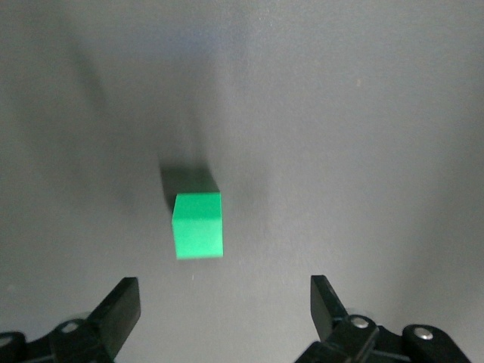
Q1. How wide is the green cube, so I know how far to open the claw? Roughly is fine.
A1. My estimate is 0.03 metres.

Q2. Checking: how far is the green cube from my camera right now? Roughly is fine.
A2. About 0.21 metres.

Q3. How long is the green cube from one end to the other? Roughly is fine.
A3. It measures roughly 0.05 metres.

